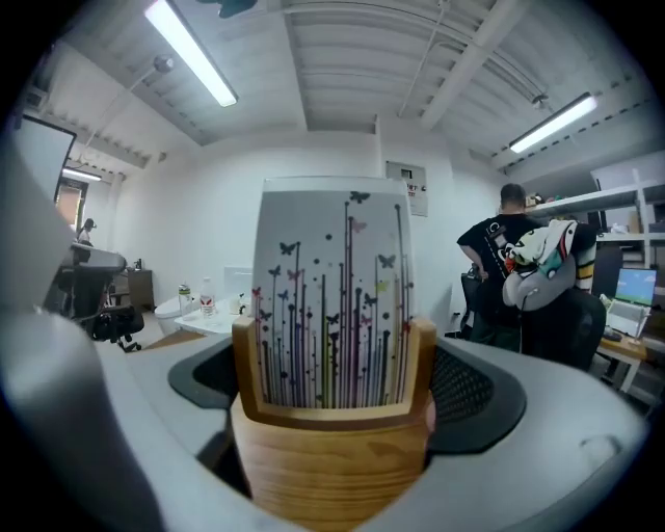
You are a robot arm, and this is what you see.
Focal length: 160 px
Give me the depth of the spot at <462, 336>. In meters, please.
The depth is 1.61 meters.

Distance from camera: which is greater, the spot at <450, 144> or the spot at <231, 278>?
It would be the spot at <450, 144>.

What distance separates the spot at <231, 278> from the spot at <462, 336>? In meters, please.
~2.59 meters

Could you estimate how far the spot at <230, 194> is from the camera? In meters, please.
The camera is 1.66 meters from the spot at <230, 194>.

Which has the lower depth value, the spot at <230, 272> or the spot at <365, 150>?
The closer one is the spot at <230, 272>.

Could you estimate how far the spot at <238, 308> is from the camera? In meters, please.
Depth: 0.80 meters.

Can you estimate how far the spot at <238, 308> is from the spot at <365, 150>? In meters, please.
That's roughly 2.09 meters.

